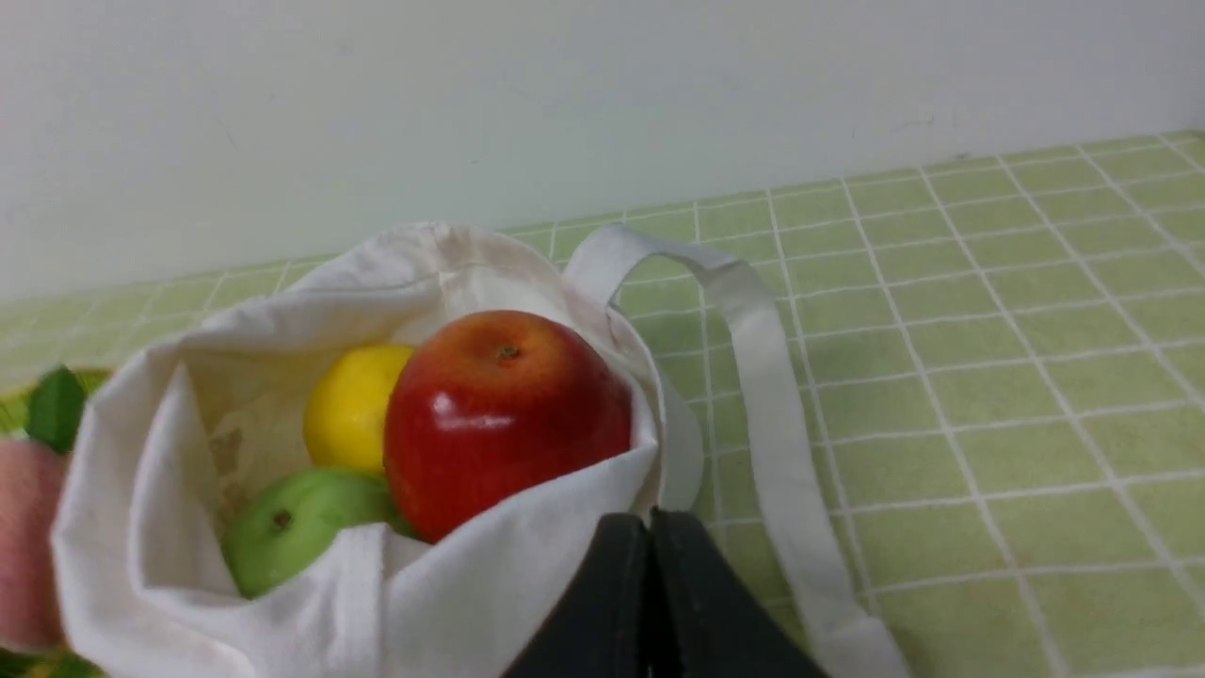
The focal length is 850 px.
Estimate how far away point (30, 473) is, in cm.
29.6
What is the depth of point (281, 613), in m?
0.218
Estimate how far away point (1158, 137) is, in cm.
55.1
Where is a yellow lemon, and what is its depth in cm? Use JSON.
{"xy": [349, 398], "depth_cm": 31.0}
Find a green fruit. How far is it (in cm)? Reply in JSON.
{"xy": [324, 500], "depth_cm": 27.7}
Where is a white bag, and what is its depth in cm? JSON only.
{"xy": [408, 608], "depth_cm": 22.1}
